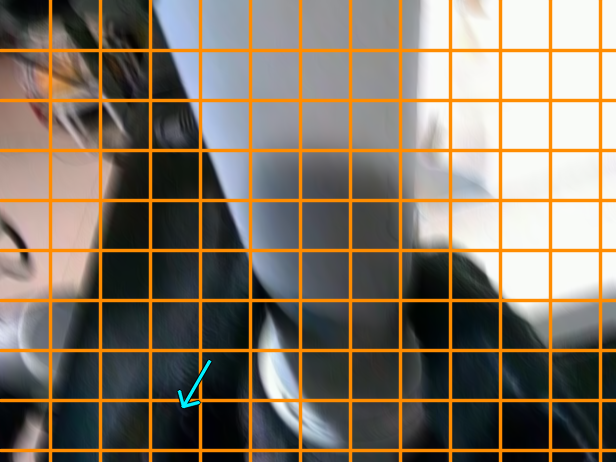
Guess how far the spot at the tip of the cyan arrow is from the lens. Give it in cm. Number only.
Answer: 6
